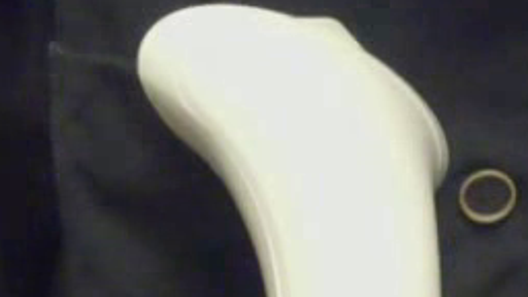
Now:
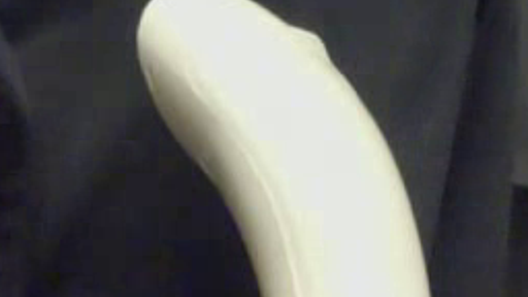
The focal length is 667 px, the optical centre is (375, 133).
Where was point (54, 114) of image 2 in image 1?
out of view
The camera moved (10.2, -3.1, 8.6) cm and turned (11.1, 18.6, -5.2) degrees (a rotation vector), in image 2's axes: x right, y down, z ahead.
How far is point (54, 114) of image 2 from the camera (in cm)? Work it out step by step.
Same point in image 1: out of view, so can't triangulate
Depth by eye ≈ 19.6 cm
